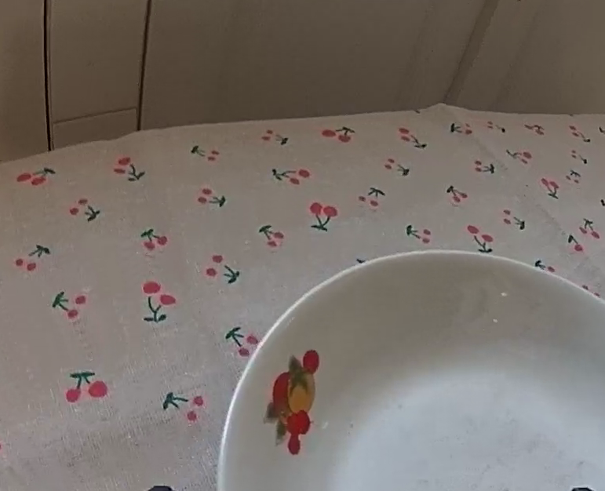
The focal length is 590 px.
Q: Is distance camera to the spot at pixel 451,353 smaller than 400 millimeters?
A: yes
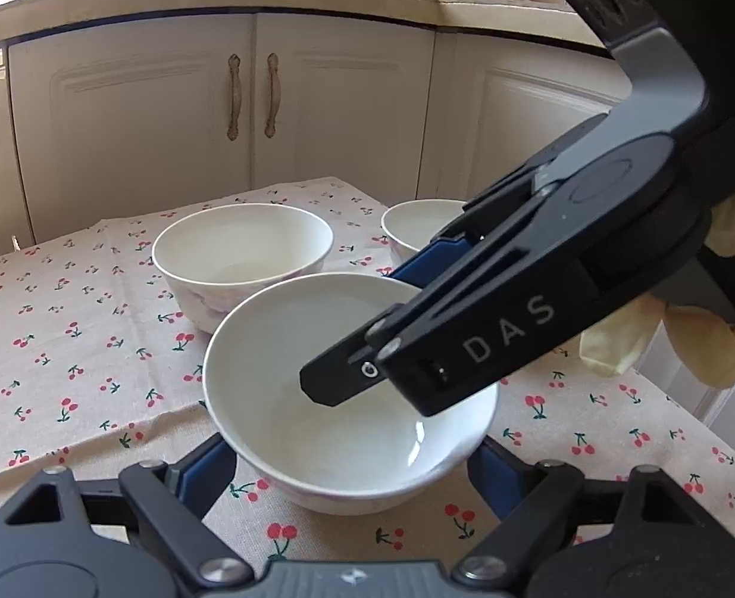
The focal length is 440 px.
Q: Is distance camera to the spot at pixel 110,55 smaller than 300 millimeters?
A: no
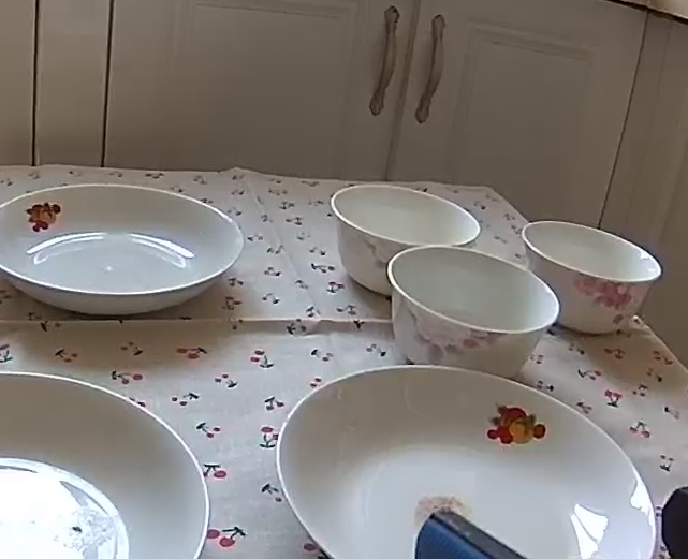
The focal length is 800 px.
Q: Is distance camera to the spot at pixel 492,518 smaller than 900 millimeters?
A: yes
